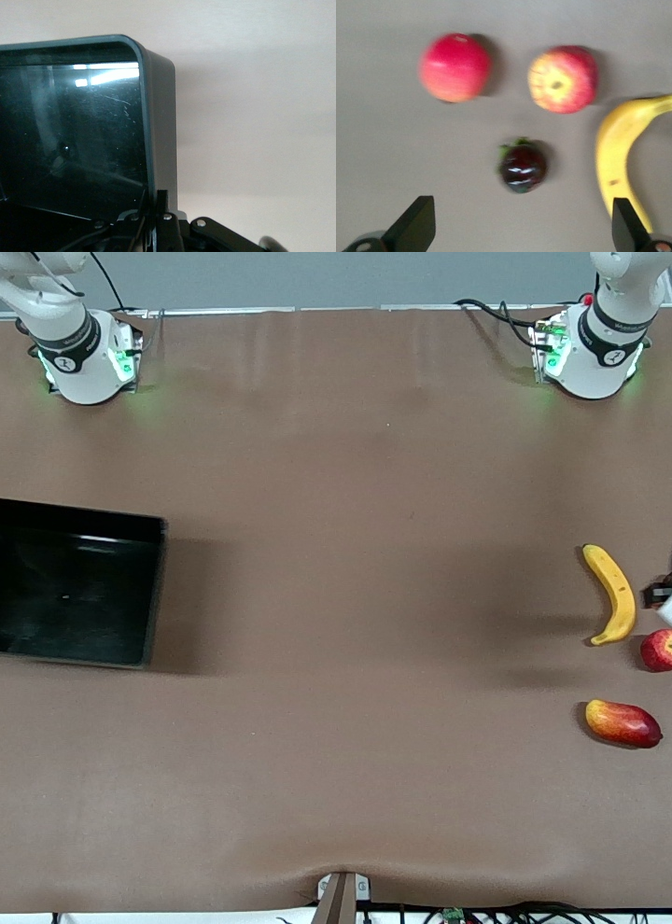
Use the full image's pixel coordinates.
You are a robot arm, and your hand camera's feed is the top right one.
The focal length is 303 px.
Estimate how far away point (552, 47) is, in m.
0.349
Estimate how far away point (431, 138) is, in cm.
44.5
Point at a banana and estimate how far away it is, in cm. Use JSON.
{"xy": [621, 159], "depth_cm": 32.3}
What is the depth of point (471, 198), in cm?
45.2
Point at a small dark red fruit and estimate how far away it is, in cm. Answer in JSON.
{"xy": [522, 168], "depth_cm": 35.1}
